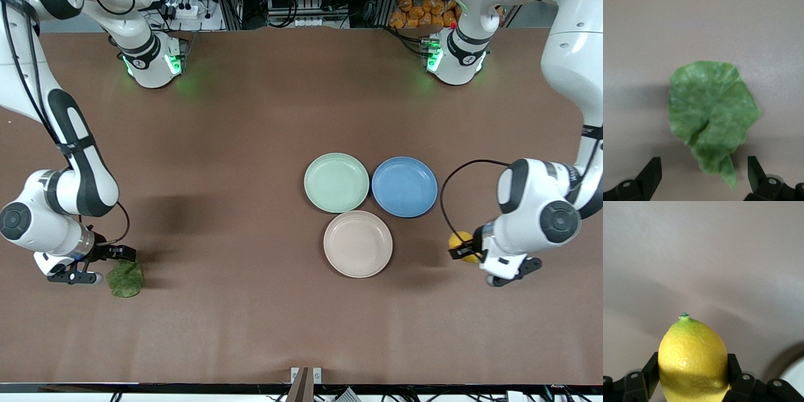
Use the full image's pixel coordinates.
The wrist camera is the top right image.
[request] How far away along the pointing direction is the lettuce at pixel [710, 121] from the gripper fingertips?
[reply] 2.6 cm
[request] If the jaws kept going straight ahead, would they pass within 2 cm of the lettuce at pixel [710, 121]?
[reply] No
